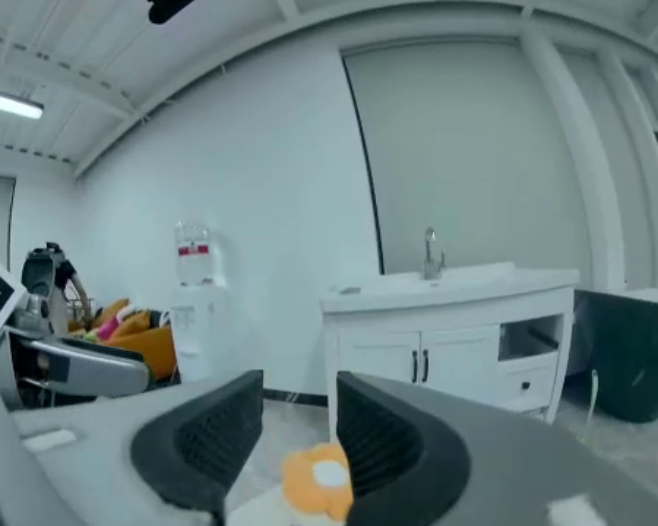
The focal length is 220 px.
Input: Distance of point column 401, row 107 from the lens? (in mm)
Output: approximately 1348 mm
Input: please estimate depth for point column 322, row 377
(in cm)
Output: approximately 132 cm
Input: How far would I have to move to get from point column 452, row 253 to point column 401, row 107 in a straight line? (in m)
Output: approximately 1.04 m
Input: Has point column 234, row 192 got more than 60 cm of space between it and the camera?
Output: yes
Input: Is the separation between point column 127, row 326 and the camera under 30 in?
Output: no
